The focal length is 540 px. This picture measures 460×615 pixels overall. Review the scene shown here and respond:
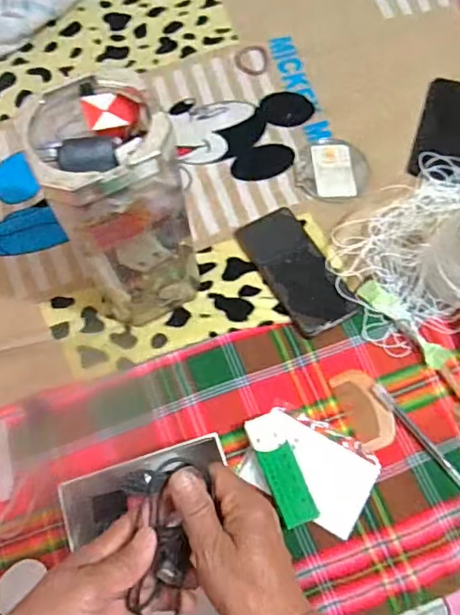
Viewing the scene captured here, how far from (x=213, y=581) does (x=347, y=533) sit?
0.246m

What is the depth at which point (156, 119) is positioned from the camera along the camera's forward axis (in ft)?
1.399

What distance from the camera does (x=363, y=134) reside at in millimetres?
727

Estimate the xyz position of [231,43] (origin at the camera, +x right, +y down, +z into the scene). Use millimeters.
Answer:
(2, -377, 768)

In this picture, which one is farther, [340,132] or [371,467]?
[340,132]

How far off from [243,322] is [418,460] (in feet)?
0.764

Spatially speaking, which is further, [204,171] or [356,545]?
[204,171]

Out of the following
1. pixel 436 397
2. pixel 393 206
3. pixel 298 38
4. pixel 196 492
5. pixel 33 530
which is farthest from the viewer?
pixel 298 38

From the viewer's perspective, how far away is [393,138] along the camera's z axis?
28.40 inches

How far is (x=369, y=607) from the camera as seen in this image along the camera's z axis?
534 mm

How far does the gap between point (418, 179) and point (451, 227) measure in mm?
139

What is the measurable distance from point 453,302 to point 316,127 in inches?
11.49

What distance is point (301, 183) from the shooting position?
0.698 m

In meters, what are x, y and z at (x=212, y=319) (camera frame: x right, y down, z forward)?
(-0.020, 0.013, 0.617)

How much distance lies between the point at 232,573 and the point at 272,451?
212mm

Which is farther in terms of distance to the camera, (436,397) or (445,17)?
(445,17)

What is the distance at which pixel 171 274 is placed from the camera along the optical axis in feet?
1.906

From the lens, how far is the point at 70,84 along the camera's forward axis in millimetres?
448

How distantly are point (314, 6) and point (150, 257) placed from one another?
1.723ft

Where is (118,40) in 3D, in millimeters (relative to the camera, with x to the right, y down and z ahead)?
(-161, -383, 766)

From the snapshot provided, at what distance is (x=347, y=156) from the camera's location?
28.00 inches

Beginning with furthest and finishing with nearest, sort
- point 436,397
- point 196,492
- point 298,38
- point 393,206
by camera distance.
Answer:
point 298,38
point 393,206
point 436,397
point 196,492

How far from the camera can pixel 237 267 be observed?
65.3cm
